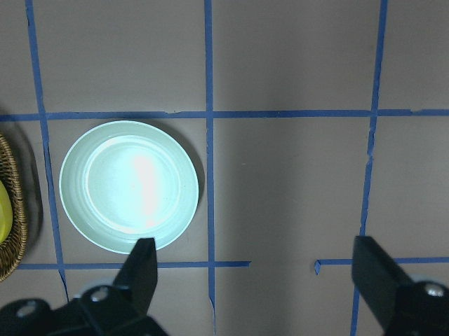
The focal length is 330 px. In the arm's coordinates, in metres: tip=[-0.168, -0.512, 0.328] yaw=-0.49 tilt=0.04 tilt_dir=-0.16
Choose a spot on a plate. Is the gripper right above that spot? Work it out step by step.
Plate: at (128, 180)
Going straight down, the gripper lands at: (233, 149)
Gap right in the image ≈ -0.157 m
Gap up in the image ≈ -0.042 m
Image right, in the arm's axes = (cos(yaw), sin(yaw)) = (cos(-0.49), sin(-0.49)) = (0.882, -0.471)
Image up, in the arm's axes = (-sin(yaw), cos(yaw)) = (0.471, 0.882)
Move = gap right · image right + gap up · image up = -0.157 · (0.882, -0.471) + (-0.042) · (0.471, 0.882) = (-0.158, 0.037) m
Goal = tip + move = (-0.168, -0.512) + (-0.158, 0.037) = (-0.326, -0.475) m
Length of the move = √((-0.158)² + 0.037²) = 0.162 m
Lined up (within 0.02 m)? 0.162 ≥ 0.02, so no
